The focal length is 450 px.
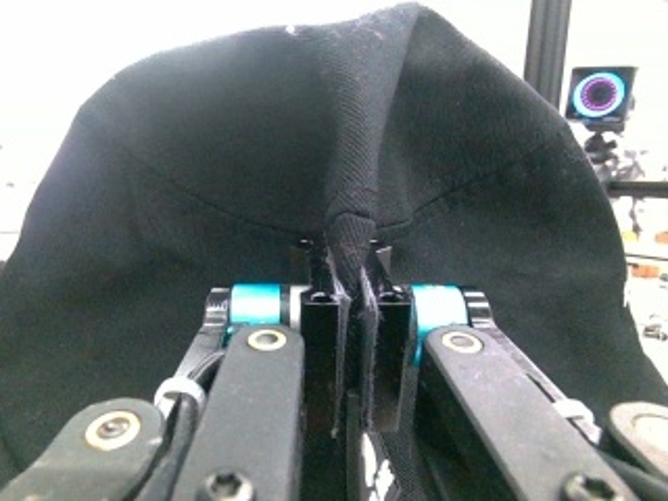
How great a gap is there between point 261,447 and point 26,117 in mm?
2812

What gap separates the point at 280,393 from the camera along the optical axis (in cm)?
6.1

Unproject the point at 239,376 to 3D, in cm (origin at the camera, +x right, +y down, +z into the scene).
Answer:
(-1.4, 1.8, 6.4)

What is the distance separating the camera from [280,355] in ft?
0.23

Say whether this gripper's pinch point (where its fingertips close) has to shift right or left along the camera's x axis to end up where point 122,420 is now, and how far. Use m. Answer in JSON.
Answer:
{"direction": "left", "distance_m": 0.026}

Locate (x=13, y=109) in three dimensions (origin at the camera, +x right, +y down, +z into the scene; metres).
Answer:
(-1.678, -0.739, 2.213)

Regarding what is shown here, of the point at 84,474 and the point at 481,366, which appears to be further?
the point at 481,366

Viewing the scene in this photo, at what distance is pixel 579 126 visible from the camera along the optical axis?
3.768 feet

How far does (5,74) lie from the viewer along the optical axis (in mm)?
2182

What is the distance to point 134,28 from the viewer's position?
92.47 inches

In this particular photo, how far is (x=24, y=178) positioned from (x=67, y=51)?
4.546 ft

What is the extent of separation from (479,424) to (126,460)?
43 mm

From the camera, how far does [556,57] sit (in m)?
1.23

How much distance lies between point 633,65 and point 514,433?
1219mm

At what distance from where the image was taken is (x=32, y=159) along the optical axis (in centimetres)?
128.6

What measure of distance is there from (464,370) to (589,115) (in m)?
1.23

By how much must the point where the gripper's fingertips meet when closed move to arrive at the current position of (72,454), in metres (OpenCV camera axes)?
(-0.029, 0.016, -0.064)

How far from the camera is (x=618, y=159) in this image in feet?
3.76

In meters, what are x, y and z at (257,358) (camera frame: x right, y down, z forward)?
(-0.012, 0.017, 0.069)

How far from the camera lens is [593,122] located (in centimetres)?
111.0

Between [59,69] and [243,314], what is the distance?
109.69 inches

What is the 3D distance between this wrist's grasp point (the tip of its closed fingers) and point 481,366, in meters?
0.05
